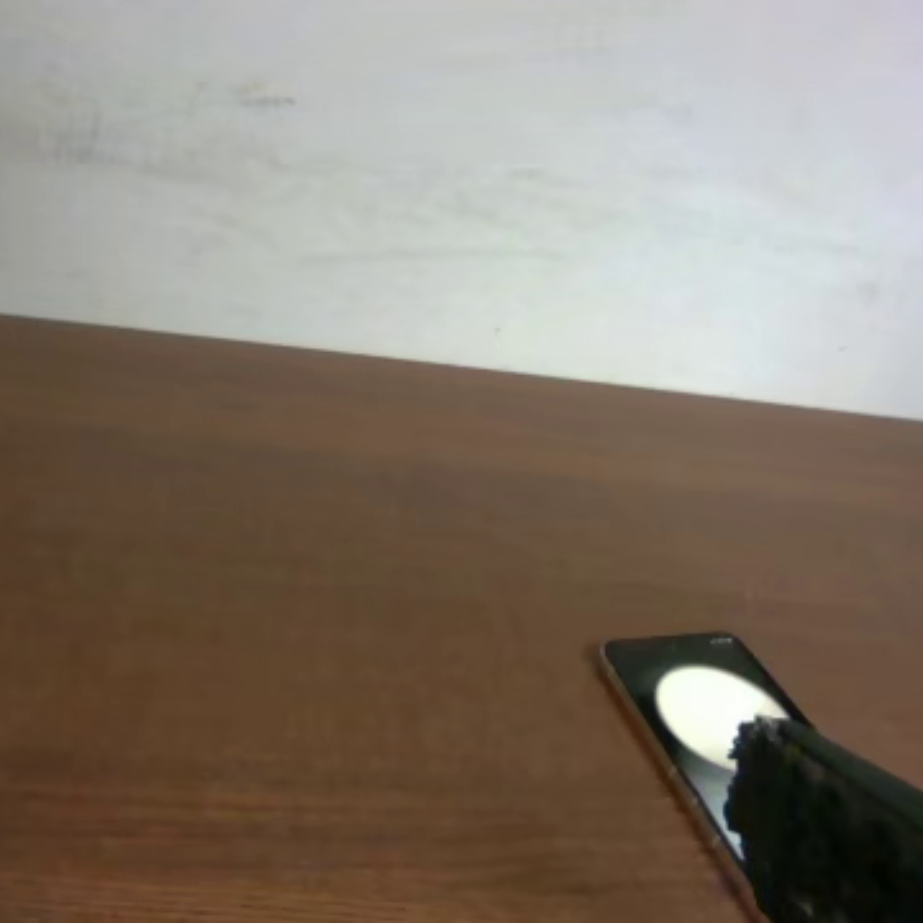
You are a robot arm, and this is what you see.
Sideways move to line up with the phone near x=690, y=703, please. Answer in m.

right by 0.135 m

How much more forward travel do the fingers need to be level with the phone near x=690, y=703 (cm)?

19.5 cm

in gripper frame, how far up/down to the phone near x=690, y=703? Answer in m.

down by 0.169 m

